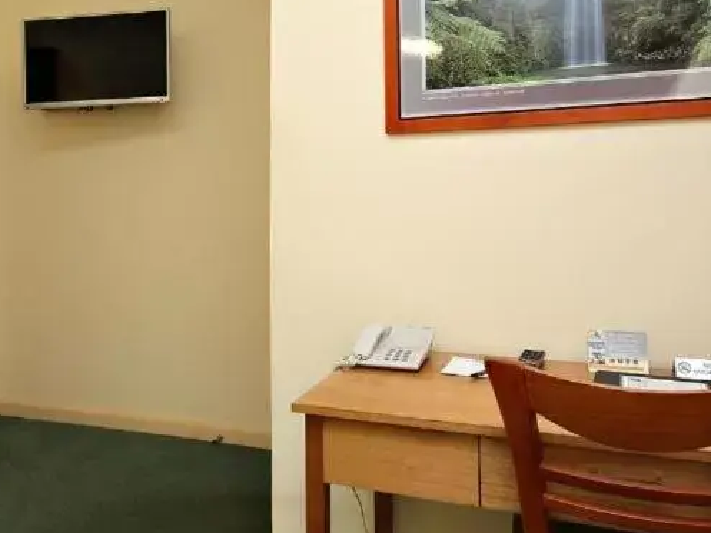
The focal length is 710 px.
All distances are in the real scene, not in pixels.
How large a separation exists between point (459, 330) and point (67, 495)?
6.35 ft

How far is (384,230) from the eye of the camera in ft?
6.86

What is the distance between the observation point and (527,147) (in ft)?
6.42

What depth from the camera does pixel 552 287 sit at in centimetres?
197

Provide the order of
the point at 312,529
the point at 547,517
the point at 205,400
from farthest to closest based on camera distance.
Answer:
the point at 205,400
the point at 312,529
the point at 547,517

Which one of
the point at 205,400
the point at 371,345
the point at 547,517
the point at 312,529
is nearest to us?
the point at 547,517

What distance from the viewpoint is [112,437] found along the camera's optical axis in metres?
3.73

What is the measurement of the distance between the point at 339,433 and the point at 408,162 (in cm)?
83

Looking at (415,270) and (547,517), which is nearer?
(547,517)

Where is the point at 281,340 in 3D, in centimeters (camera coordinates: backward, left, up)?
(-221, 24, -22)

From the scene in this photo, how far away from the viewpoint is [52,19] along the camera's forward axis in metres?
3.55

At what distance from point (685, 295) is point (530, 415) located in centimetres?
76

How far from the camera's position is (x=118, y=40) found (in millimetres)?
3475

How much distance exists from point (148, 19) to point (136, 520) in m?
2.34

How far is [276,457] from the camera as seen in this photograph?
7.36 feet

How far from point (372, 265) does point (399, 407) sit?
64 centimetres

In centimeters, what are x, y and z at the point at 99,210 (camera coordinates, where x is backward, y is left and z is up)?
(-379, 143, 31)

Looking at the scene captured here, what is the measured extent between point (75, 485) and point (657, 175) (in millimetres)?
2612

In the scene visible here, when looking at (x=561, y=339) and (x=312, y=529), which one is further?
(x=561, y=339)

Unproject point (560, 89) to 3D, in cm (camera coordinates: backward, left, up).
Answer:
(-191, -53, 47)

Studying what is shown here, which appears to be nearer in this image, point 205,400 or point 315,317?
point 315,317

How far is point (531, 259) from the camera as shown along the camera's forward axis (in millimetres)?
1977

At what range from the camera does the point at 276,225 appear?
219 cm
